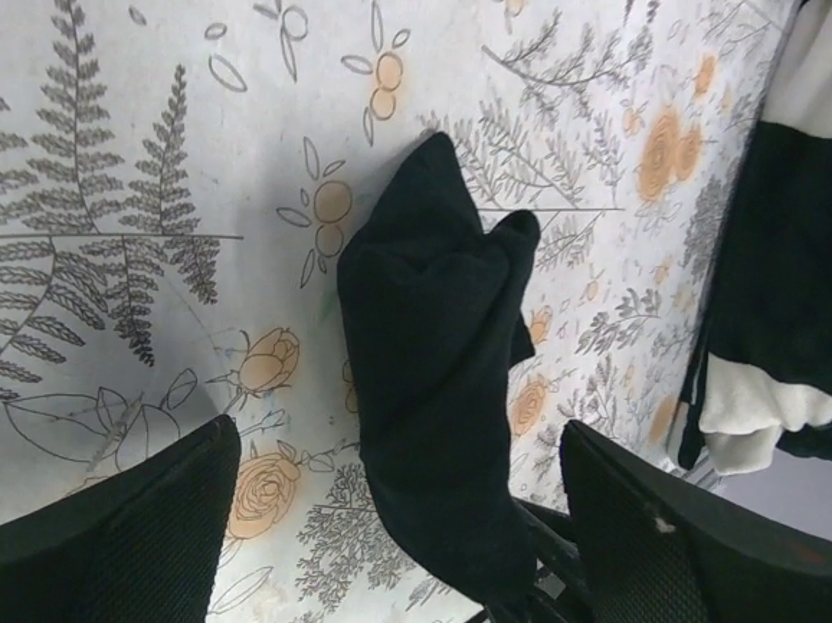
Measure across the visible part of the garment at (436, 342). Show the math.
Actual size ≈ 12.0 cm
Opposite edges: (434, 572), (439, 133)
Apparent size = √((439 - 434)² + (572 - 133)²) = 439 px
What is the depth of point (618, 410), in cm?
37.9
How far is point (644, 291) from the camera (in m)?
0.347
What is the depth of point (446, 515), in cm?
14.4
